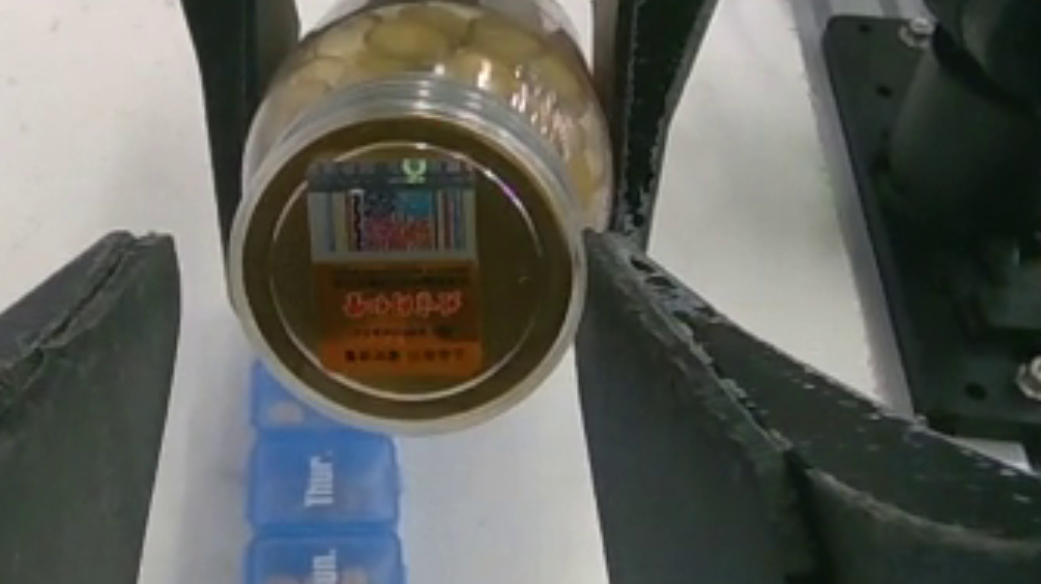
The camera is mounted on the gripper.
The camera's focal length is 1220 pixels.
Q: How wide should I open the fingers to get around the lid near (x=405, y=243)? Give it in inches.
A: Approx. 1.6 in.
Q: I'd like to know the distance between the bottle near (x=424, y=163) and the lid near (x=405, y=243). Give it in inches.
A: Approx. 0.4 in.
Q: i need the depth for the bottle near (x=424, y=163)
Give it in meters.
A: Approx. 0.134 m.
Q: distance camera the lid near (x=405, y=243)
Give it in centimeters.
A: Approx. 13.7 cm.
